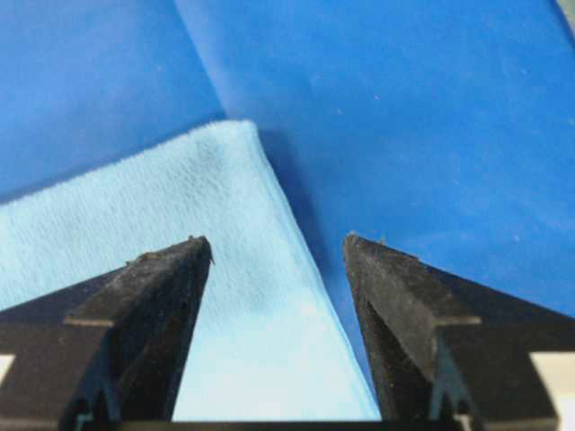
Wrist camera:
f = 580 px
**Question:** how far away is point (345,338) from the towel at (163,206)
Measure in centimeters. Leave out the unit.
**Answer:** 8.6

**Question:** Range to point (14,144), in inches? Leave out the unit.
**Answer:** 8.9

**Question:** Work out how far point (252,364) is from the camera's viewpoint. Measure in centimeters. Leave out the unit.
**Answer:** 21.7

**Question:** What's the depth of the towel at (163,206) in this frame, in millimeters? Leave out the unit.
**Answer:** 225

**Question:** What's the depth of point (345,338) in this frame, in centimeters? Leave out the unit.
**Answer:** 22.1

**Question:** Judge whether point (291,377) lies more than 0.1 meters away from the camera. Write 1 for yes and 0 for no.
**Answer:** 1

